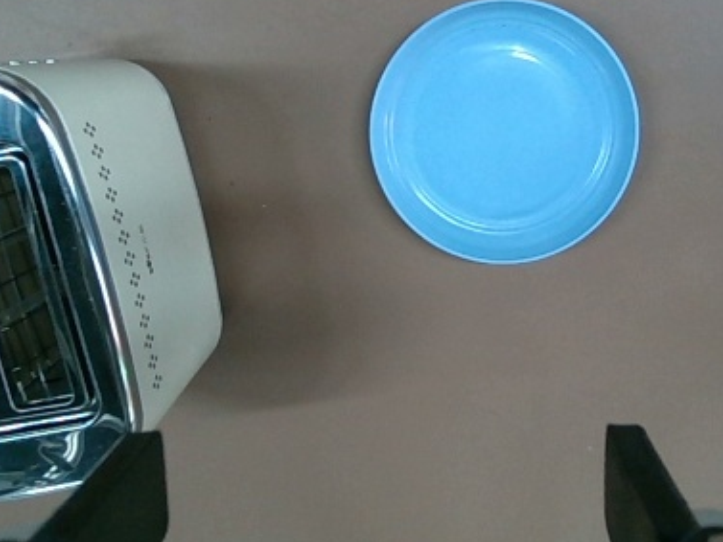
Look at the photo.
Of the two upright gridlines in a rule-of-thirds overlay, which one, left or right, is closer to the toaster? left
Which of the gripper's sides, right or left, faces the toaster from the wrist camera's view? left
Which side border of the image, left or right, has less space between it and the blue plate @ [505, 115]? right
